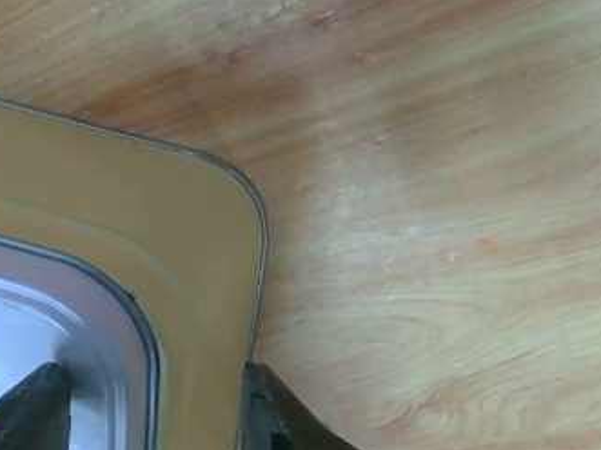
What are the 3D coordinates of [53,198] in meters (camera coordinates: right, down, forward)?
(-0.051, -0.006, 0.157)

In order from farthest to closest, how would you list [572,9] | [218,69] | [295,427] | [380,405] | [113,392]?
[380,405] → [218,69] → [572,9] → [113,392] → [295,427]

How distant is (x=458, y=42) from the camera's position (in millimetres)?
166

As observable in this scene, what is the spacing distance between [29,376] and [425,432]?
0.392 feet

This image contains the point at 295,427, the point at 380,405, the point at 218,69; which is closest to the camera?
the point at 295,427

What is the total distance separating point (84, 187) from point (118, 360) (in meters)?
0.045

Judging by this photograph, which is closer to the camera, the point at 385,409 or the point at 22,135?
the point at 22,135

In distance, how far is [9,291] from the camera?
0.438 feet

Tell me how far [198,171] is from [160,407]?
0.062m

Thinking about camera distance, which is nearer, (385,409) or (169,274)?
(169,274)

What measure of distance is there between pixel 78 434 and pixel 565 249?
4.37 inches

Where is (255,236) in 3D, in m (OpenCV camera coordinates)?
(-0.012, 0.003, 0.190)

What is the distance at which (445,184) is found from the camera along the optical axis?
7.09 inches

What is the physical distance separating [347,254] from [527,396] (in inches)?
2.22

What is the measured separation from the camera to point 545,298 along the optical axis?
0.610ft

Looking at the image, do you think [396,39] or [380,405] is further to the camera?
[380,405]

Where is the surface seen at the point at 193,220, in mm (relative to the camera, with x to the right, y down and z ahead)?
(-23, -1, 167)

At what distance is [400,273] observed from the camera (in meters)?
0.194

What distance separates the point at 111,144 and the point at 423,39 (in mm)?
77

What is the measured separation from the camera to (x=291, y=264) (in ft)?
0.660

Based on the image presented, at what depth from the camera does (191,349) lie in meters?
0.156

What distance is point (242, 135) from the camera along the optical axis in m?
0.189

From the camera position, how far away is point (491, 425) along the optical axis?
0.206 metres
